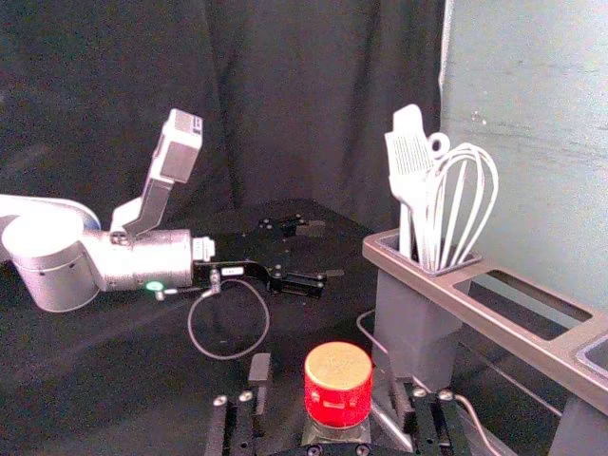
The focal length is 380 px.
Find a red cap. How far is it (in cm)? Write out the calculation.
Location: (336, 368)
Edge pixels: (305, 384), (371, 384)
Size in the image = 371 - 305 = 66 px
Real size ~ 2.8 cm
Depth = focal length * real size / size in the image = 380 * 2.8 / 66 = 16.1 cm
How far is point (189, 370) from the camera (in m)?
0.390
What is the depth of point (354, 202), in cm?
93.7
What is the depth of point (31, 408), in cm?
34.5
